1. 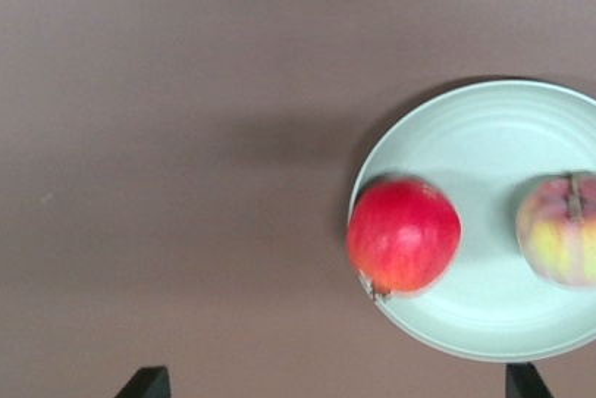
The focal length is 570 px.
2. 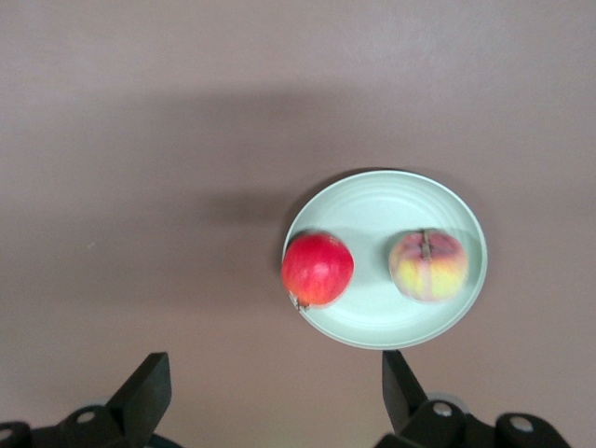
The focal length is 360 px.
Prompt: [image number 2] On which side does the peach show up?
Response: Right

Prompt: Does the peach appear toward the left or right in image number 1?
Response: Right

